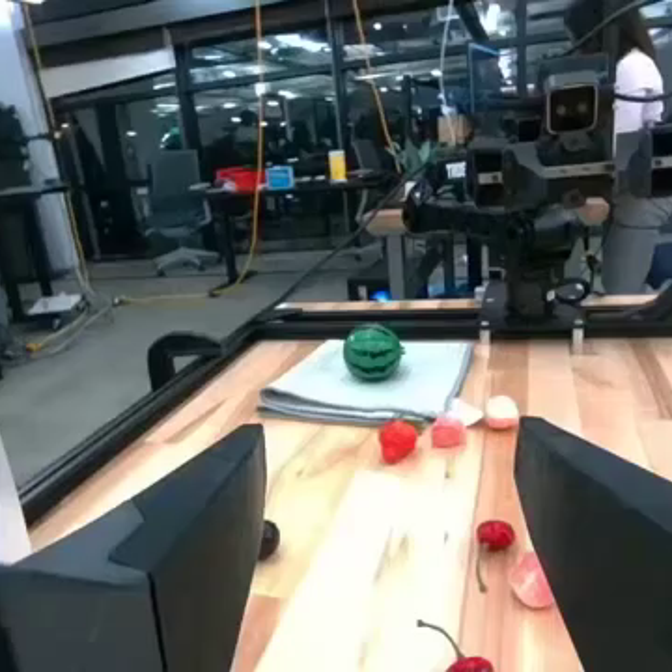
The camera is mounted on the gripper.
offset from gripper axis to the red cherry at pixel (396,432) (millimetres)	right: 43, down: 185
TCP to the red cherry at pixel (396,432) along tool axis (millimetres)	349
